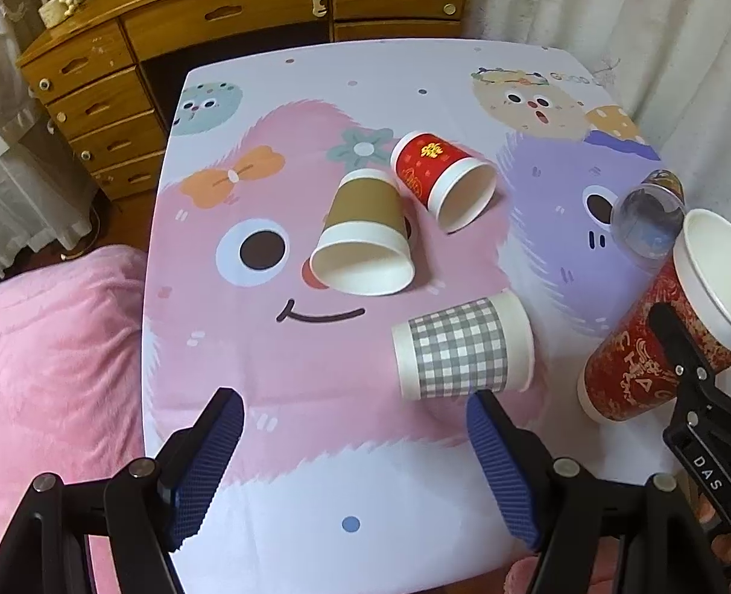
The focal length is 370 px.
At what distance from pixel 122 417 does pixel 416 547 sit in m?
0.406

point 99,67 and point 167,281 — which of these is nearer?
point 167,281

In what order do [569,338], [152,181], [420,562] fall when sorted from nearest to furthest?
[420,562] < [569,338] < [152,181]

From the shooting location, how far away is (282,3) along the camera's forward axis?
0.736 metres

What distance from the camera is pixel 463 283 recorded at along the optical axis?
33.9 cm

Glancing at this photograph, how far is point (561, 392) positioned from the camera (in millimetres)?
296

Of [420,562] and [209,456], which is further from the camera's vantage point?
[420,562]

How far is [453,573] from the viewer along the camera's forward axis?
0.763ft

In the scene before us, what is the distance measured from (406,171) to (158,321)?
284mm

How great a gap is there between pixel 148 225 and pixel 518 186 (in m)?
1.306

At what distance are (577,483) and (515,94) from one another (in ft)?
1.863

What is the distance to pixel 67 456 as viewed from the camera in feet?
1.151

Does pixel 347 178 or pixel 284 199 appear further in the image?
pixel 284 199

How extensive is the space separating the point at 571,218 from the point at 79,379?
67.2 cm

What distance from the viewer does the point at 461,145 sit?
41.7 centimetres

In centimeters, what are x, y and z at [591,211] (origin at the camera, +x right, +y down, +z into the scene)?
(27.4, -10.2, 38.1)

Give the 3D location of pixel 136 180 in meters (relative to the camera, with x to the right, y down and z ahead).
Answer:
(-0.882, -0.450, 1.185)

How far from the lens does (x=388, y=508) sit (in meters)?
0.257

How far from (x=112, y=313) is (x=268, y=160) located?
316mm

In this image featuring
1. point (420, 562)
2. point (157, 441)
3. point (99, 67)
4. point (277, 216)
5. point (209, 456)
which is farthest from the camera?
point (99, 67)

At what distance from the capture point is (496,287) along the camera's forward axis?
1.110ft

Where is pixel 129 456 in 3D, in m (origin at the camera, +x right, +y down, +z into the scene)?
(-0.313, 0.215, 0.390)

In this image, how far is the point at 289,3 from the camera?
29.05 inches
